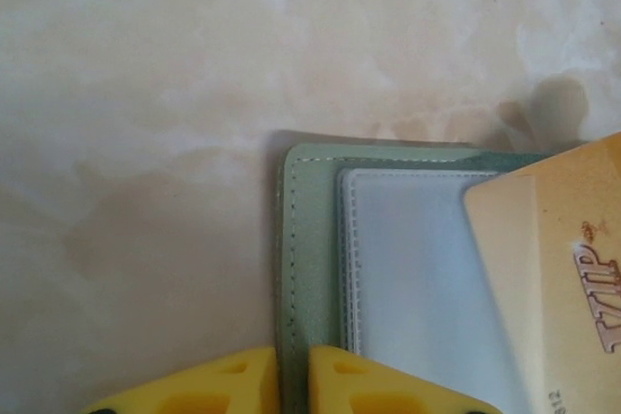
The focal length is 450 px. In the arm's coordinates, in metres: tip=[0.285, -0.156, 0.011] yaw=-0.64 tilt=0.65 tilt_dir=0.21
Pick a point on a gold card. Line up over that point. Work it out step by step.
Gold card: pixel (564, 301)
Spot straight below the gripper: (290, 365)
Gap right in the picture ≈ 0.067 m
Gap up in the picture ≈ 0.011 m
Picture right, in the arm's axes = (cos(yaw), sin(yaw)) = (cos(-0.64), sin(-0.64)) = (0.802, -0.597)
Picture up, in the arm's axes = (-sin(yaw), cos(yaw)) = (0.597, 0.802)
Move = gap right * picture right + gap up * picture up = 0.067 * (0.802, -0.597) + 0.011 * (0.597, 0.802) = (0.060, -0.031) m
Goal = tip + move = (0.285, -0.156) + (0.060, -0.031) = (0.345, -0.187) m
Length of the move = sqrt(0.060^2 + (-0.031)^2) = 0.068 m
Lined up to begin with (within 0.02 m)? 0.068 >= 0.02, so no
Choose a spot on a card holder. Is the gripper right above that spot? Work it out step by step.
Card holder: pixel (311, 256)
Spot straight below the gripper: (290, 365)
Gap right in the picture ≈ 0.003 m
Gap up in the picture ≈ 0.024 m
Picture right, in the arm's axes = (cos(yaw), sin(yaw)) = (cos(-0.64), sin(-0.64)) = (0.802, -0.597)
Picture up, in the arm's axes = (-sin(yaw), cos(yaw)) = (0.597, 0.802)
Move = gap right * picture right + gap up * picture up = 0.003 * (0.802, -0.597) + 0.024 * (0.597, 0.802) = (0.017, 0.017) m
Goal = tip + move = (0.285, -0.156) + (0.017, 0.017) = (0.302, -0.139) m
Length of the move = sqrt(0.017^2 + 0.017^2) = 0.024 m
Lined up (within 0.02 m)? 0.024 >= 0.02, so no
